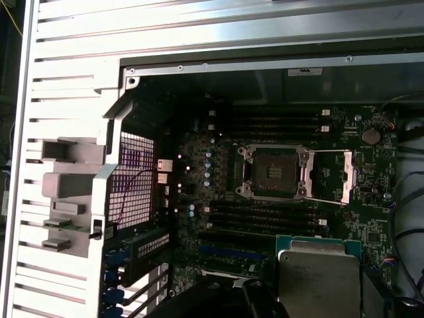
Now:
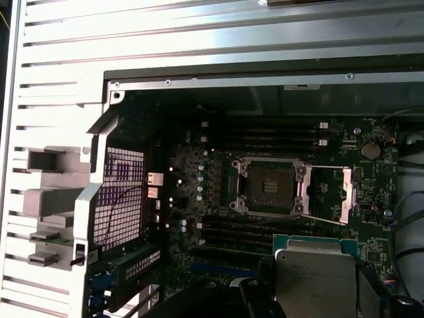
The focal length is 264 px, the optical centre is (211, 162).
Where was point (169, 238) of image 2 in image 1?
[177, 223]
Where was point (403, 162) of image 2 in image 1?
[402, 148]
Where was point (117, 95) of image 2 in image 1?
[132, 81]
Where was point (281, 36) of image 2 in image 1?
[284, 29]
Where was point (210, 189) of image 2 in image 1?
[217, 175]
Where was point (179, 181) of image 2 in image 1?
[187, 167]
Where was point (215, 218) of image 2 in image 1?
[222, 203]
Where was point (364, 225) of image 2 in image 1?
[365, 207]
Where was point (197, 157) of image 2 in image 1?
[205, 145]
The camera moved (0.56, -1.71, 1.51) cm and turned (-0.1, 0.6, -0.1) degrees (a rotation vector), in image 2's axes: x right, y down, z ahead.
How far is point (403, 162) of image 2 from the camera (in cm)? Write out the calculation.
Match in image 1: (402, 148)
Lens distortion: small
Corrected for the turn = (402, 148) rotated by (0.1, -0.6, 0.1) degrees = (398, 148)
Parallax in y = 148 - 162 = -14 px
Pixels from centre = 148 - 162 = -14 px
Depth = (focal length * move down - pixels from centre * move ahead) / parallax = (264 * (-1.71) - (-14) * 1.51) / (-14) = (-451.44 - (-21.14)) / (-14) = -430.3 / (-14) = 30.7 cm
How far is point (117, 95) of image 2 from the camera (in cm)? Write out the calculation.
Match in image 1: (132, 81)
Lens distortion: small
Corrected for the turn = (132, 81) rotated by (0.1, -0.6, 0.1) degrees = (129, 80)
Parallax in y = 80 - 95 = -15 px
Pixels from centre = 80 - 162 = -82 px
Depth = (focal length * move down - pixels from centre * move ahead) / parallax = (264 * (-1.71) - (-82) * 1.51) / (-15) = (-451.44 - (-123.82)) / (-15) = -327.62 / (-15) = 21.8 cm
